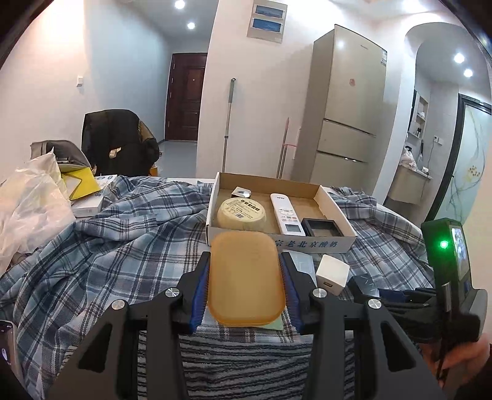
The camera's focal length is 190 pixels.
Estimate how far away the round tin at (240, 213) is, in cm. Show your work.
Physical span ~ 7.0 cm
Edge pixels: (217, 212), (266, 215)
Span in the image = sqrt((266 - 217)**2 + (215 - 212)**2) = 49 px
Distance = focal length * physical span / span in the image = 190 * 7.0 / 49 = 27.1 cm
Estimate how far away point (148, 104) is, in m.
2.760
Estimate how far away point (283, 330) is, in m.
0.167
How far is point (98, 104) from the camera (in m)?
1.401
